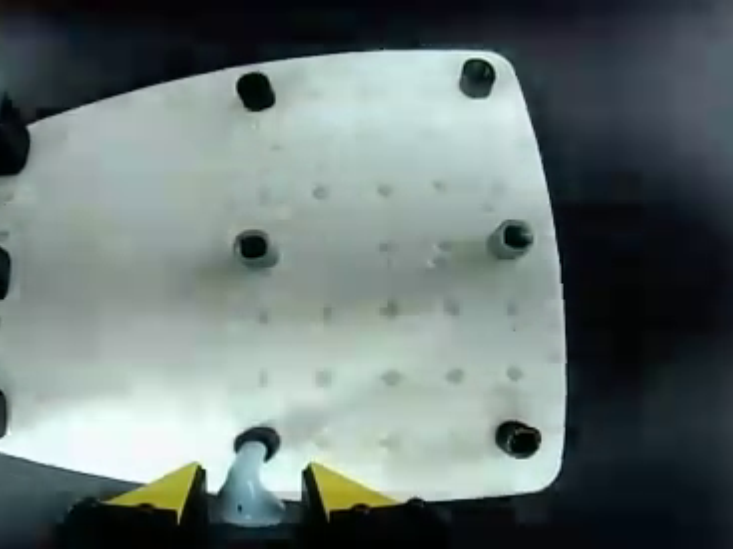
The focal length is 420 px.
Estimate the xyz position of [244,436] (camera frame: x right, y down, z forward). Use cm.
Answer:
(-3.6, 5.0, 11.9)

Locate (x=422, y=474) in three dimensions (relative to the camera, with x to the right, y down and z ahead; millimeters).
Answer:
(20, 61, 122)

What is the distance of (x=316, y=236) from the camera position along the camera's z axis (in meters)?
0.136

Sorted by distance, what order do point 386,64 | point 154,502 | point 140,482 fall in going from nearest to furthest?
point 154,502 < point 140,482 < point 386,64

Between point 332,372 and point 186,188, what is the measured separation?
3.23 inches

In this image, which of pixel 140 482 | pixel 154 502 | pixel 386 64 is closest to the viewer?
pixel 154 502

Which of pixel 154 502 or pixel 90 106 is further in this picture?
pixel 90 106

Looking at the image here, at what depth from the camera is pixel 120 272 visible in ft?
0.439

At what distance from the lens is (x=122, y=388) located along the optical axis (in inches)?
4.95

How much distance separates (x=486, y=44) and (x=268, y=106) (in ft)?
0.315

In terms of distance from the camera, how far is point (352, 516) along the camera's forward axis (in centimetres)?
7.7

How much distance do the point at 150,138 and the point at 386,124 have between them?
0.090m

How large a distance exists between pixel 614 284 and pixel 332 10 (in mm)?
157

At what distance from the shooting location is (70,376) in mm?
126

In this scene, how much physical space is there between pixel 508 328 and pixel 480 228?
0.108 feet

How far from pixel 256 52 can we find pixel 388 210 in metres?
0.090

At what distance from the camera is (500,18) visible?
16.0 centimetres

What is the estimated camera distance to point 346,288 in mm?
132

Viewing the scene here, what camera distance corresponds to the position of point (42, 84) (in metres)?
0.162

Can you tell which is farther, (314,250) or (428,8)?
(428,8)

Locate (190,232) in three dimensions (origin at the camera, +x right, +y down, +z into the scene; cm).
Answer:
(-6.0, -1.5, 13.6)

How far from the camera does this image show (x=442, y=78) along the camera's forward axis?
147mm

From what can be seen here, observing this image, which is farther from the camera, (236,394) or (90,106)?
(90,106)
